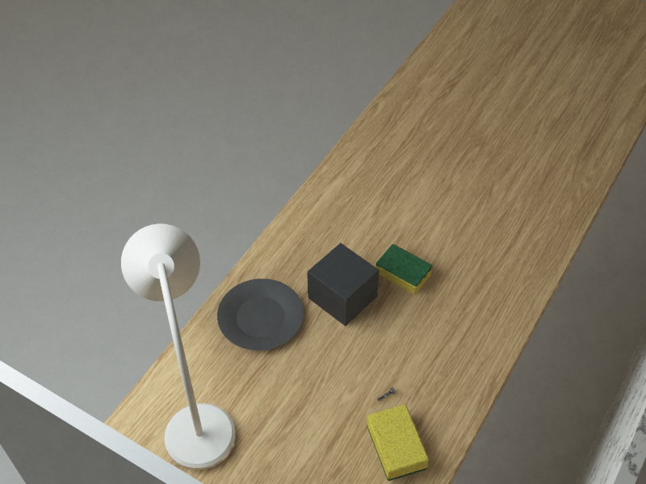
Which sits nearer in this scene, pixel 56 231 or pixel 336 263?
pixel 336 263

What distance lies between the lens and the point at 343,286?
1.567 m

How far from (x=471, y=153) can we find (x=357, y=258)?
432 mm

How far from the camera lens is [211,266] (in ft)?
9.102

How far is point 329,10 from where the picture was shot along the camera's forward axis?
3562mm

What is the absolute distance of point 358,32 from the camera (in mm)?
3477

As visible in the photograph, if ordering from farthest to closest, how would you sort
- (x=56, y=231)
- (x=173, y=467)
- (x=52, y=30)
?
(x=52, y=30) > (x=56, y=231) > (x=173, y=467)

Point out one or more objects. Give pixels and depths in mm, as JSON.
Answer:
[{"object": "plate", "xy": [260, 314], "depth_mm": 1628}, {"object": "sponge", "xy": [397, 442], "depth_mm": 1435}]

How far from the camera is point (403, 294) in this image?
5.444 feet

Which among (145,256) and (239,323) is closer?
(145,256)

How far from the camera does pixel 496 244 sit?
1731 mm

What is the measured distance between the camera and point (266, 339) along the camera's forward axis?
158.9 cm

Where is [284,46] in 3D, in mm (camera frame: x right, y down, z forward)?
(-147, -750, 3427)

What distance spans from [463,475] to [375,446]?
968mm

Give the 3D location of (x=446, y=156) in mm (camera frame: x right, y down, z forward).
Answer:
(258, -179, 1877)

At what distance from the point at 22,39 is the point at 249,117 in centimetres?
100.2

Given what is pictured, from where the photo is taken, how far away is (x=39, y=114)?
3.198 m

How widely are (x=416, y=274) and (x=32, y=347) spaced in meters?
1.409
